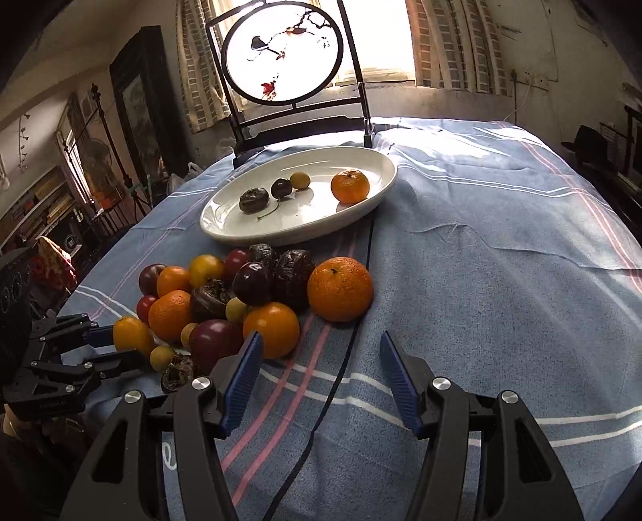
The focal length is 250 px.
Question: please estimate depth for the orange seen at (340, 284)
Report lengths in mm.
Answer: 150 mm.

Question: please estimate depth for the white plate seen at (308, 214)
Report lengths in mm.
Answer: 276 mm.

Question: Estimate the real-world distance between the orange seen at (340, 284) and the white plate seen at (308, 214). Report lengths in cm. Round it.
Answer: 15 cm.

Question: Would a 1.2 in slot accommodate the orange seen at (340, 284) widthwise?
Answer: No.

